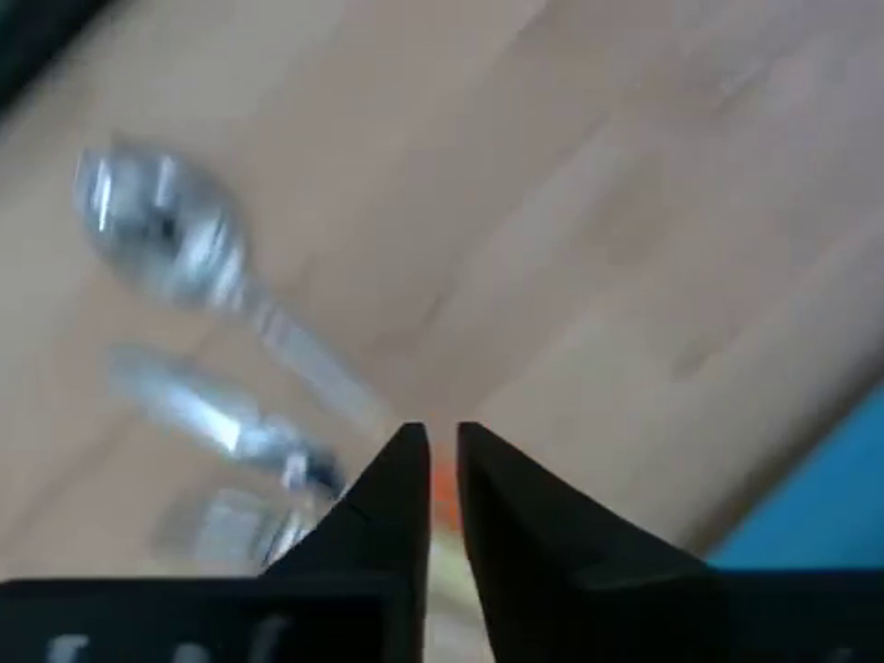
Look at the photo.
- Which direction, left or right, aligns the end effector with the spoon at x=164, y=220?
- Left
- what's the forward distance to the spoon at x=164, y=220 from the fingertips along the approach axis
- 13.1 cm
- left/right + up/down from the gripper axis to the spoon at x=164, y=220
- Left by 9.3 cm, then up by 2.0 cm
